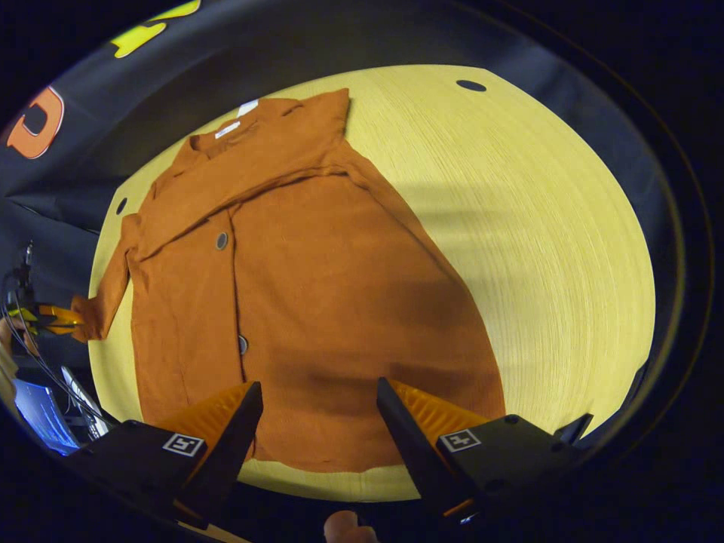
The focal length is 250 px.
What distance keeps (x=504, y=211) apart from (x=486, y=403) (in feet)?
0.631

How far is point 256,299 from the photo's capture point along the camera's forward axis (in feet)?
0.693

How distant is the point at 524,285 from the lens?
178 millimetres

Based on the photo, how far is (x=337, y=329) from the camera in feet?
0.631

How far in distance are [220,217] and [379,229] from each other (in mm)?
188

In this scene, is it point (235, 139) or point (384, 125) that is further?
point (235, 139)

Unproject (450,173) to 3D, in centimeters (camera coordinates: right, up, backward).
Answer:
(9.6, 11.3, -22.2)

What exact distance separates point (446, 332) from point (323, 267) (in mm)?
121

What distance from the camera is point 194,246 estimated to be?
0.247 metres

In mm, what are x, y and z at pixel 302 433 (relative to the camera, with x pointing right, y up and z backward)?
(-46, -165, -167)

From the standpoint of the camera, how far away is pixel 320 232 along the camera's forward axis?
221 mm

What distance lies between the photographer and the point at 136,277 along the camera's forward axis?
10.17 inches

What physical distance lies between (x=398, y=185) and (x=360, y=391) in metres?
0.217

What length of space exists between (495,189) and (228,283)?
0.962 feet

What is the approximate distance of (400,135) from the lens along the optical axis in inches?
9.79

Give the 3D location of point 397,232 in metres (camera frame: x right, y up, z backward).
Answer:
(0.031, 0.038, -0.206)

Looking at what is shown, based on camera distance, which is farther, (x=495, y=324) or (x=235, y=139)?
(x=235, y=139)

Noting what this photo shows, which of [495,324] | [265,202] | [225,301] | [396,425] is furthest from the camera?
[265,202]

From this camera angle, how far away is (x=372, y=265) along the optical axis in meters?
0.202

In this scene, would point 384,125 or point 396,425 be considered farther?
point 384,125

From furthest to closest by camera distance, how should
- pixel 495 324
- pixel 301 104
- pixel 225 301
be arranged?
1. pixel 301 104
2. pixel 225 301
3. pixel 495 324

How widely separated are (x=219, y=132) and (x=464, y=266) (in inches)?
18.34

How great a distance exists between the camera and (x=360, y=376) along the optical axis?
0.582 ft
